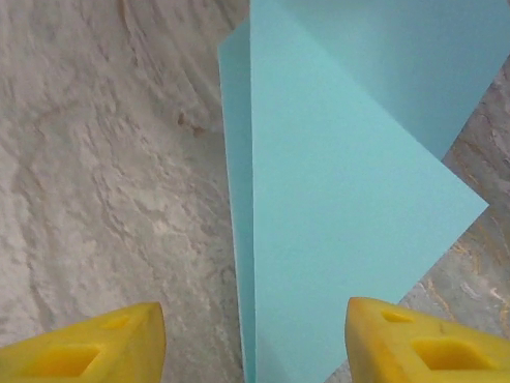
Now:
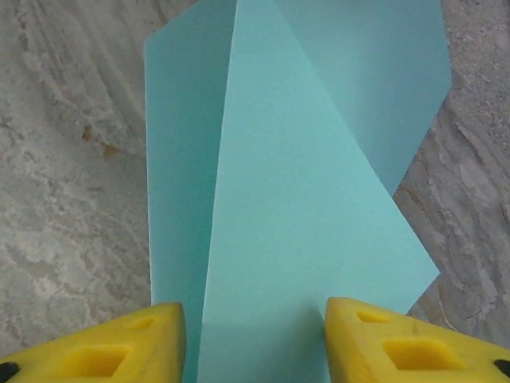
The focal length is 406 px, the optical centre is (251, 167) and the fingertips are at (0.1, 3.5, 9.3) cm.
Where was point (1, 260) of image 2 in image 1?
[131, 209]
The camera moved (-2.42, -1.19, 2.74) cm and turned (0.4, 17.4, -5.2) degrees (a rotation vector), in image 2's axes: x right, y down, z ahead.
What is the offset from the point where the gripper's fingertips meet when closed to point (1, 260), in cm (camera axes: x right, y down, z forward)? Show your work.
Match in image 1: (131, 209)
Lens distortion: small
Without the rotation = (131, 209) rotated by (-0.4, -17.4, 5.2) degrees = (-26, 200)
Shift in y = 200 - 260 = -60 px
Pixels from centre = 200 - 167 = 33 px
Depth = (focal length × move down - pixels from centre × move ahead) / shift = (406 × (-1.19) - 33 × 2.74) / (-60) = (-483.14 - 90.42) / (-60) = -573.56 / (-60) = 9.6 cm
Right of the camera = (x - centre x) × depth / focal length = (1 - 251) × 9.6 / 406 = -5.9 cm
Down from the camera = (y - centre y) × depth / focal length = (260 - 167) × 9.6 / 406 = 2.2 cm
From the fingertips = (right, down, depth) - fingertips = (-5.9, 2.2, 9.6) - (0.1, 3.5, 9.3) = (-6.0, -1.3, 0.3) cm
If I closed now, would that point be between the fingertips? no
